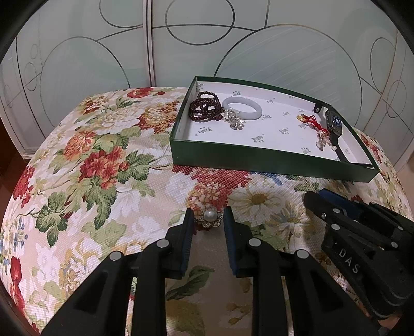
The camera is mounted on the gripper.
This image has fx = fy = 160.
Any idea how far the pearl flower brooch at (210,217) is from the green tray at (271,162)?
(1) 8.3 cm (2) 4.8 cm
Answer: (1) 8.3 cm
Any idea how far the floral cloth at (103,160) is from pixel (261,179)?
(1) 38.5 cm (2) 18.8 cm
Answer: (2) 18.8 cm
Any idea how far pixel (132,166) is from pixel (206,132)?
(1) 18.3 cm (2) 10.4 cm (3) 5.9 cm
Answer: (2) 10.4 cm
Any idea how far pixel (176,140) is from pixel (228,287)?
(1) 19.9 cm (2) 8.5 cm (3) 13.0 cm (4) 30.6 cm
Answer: (3) 13.0 cm
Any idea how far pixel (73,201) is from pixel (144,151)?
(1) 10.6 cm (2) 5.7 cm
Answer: (1) 10.6 cm
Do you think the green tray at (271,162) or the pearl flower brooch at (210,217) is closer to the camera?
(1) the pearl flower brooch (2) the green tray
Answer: (1) the pearl flower brooch
